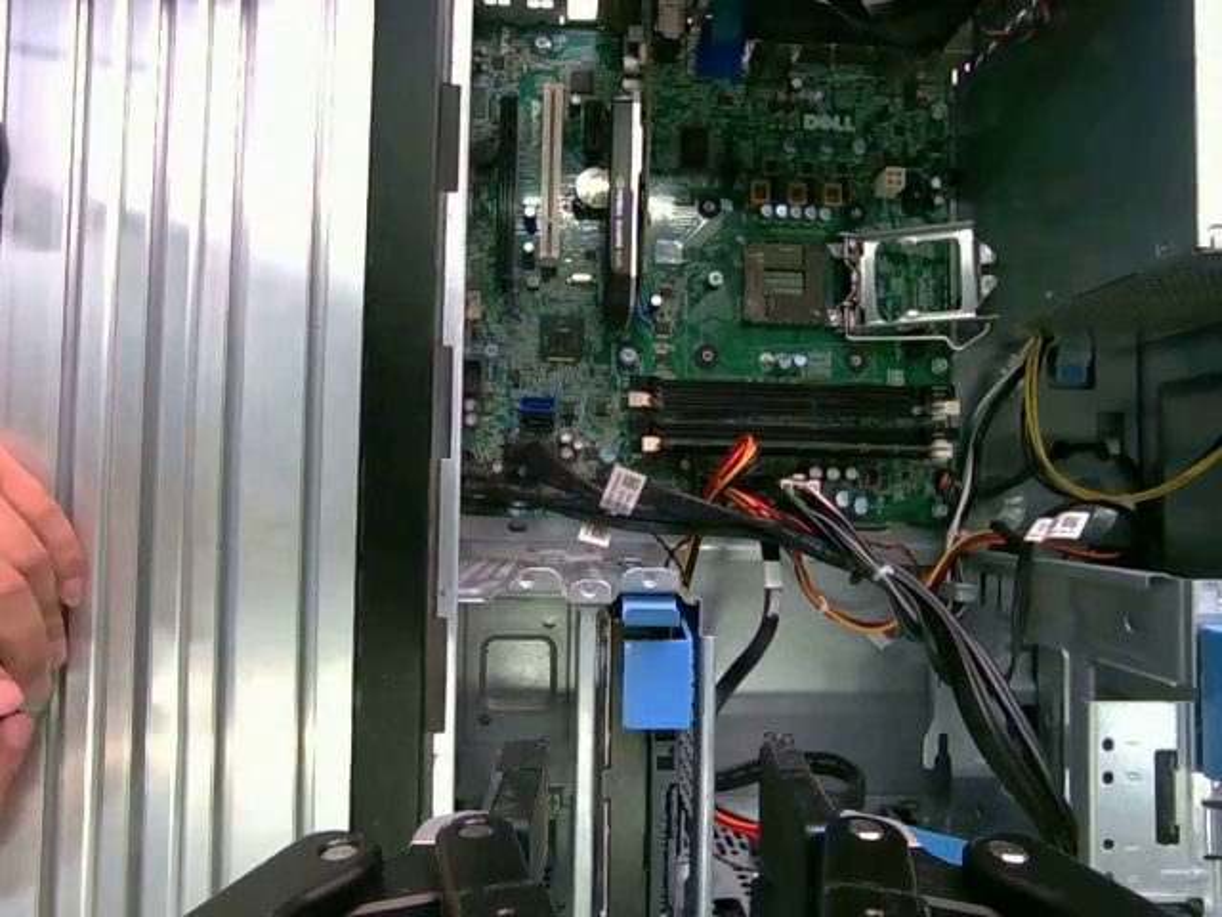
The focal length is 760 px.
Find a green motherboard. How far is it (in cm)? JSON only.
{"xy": [808, 151], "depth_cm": 37.8}
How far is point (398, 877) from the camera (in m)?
0.10
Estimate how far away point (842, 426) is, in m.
0.37
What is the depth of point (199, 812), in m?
0.36
